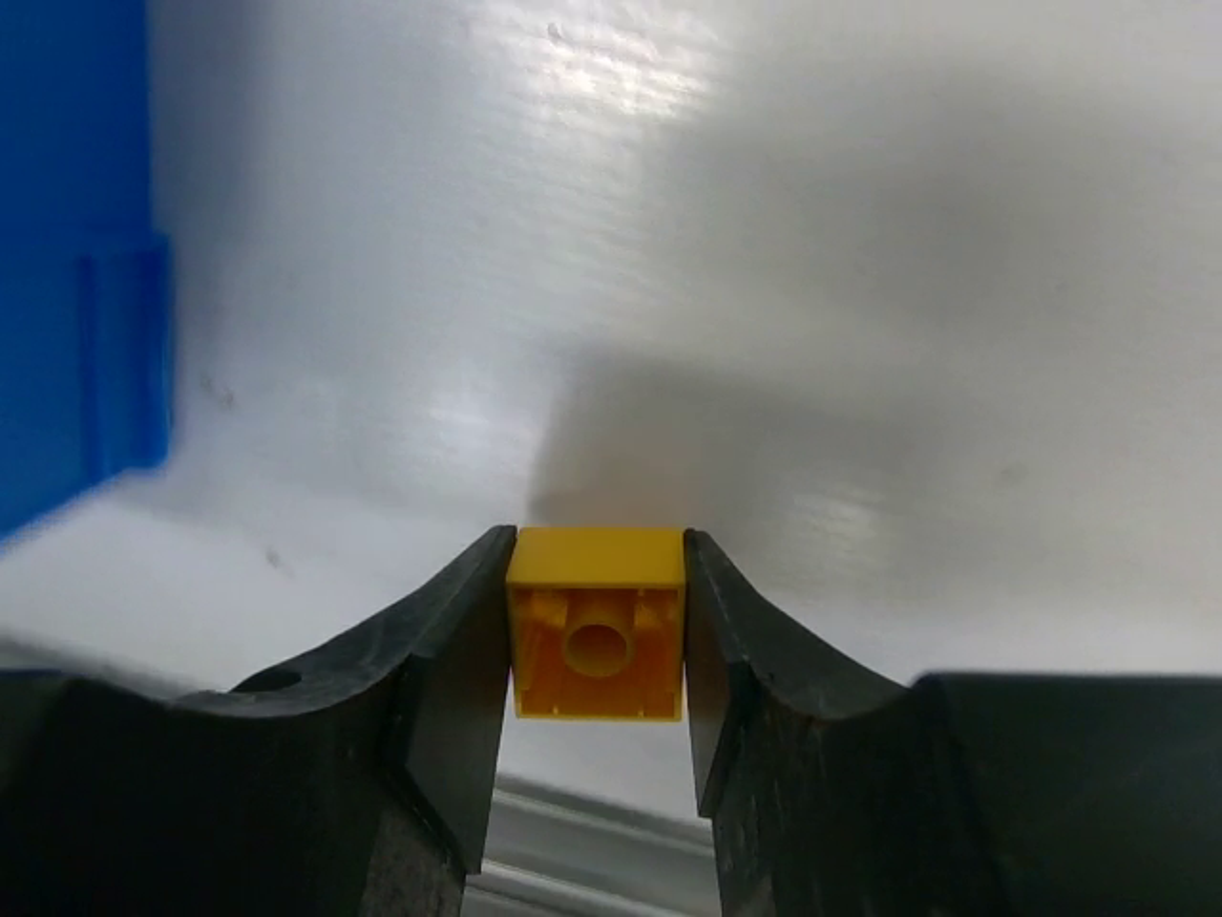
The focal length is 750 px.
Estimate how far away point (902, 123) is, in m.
0.125
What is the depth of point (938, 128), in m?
0.125
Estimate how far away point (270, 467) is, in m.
0.165
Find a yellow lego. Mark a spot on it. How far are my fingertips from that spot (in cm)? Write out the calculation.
Where the fingertips would meet: at (598, 549), depth: about 14.9 cm
Yellow lego: at (596, 593), depth: about 12.8 cm
Forward = object depth - fingertip depth = 12.8 - 14.9 = -2.1 cm
Right of the fingertips: about 0.1 cm
Down from the fingertips: about 0.5 cm
Distance = sqrt(forward^2 + right^2 + down^2) = sqrt((-2.1)^2 + 0.1^2 + 0.5^2) = 2.2 cm
